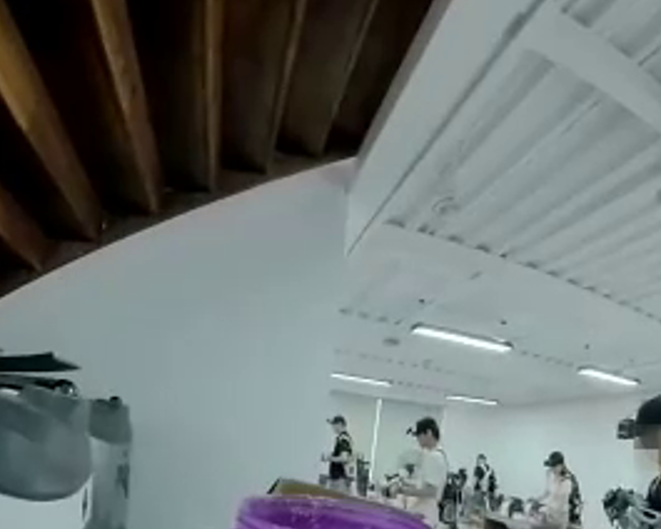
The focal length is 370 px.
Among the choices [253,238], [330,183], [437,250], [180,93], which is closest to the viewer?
[180,93]

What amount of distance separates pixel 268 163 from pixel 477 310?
2.90m

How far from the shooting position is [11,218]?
1.14 m

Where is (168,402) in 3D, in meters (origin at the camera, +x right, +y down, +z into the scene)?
(-0.659, 0.543, 1.358)

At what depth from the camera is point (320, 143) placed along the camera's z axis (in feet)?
6.30

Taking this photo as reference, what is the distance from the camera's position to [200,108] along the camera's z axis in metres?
1.30

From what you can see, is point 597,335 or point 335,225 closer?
point 335,225

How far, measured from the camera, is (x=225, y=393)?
145.6 cm

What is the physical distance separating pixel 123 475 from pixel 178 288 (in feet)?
2.75

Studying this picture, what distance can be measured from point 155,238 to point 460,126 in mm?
1415

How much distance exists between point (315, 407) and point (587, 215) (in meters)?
2.20

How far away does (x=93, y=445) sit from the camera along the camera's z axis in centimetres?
80.5

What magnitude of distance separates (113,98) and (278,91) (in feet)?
1.99

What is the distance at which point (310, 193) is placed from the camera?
1964mm

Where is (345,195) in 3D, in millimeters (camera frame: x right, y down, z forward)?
(80, -357, 2043)

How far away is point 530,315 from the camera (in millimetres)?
3787

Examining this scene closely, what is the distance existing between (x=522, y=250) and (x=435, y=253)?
0.68 m

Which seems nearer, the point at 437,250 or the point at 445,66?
the point at 445,66

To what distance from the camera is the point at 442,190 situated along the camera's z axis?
2.50 m

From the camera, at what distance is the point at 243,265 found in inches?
66.87

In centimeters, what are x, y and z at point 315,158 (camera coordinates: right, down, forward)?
(-6.9, -54.5, 200.3)

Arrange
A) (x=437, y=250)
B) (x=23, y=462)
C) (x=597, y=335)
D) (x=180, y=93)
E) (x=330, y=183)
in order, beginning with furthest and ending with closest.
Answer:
(x=597, y=335), (x=437, y=250), (x=330, y=183), (x=180, y=93), (x=23, y=462)

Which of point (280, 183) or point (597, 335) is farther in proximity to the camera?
point (597, 335)
